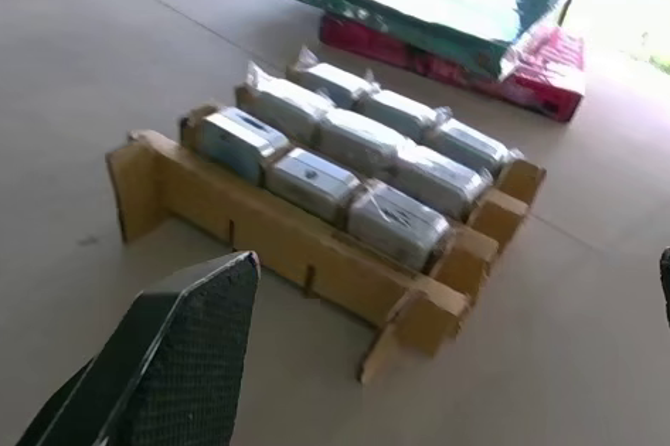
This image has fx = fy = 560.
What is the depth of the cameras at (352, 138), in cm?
30.9
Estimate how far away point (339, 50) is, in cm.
48.2
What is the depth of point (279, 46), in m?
0.465
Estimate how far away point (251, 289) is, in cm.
9.9
